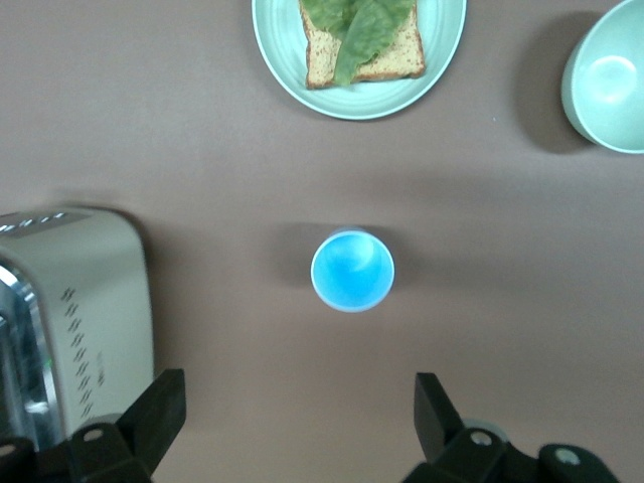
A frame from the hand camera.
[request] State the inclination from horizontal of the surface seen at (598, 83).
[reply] 4 degrees
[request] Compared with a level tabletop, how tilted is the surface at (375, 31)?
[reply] 7 degrees
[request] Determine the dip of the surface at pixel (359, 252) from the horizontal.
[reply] 10 degrees
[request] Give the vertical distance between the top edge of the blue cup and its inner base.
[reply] 0.07 m
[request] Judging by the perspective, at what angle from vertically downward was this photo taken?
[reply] 13 degrees
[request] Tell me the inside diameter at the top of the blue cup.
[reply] 0.07 m
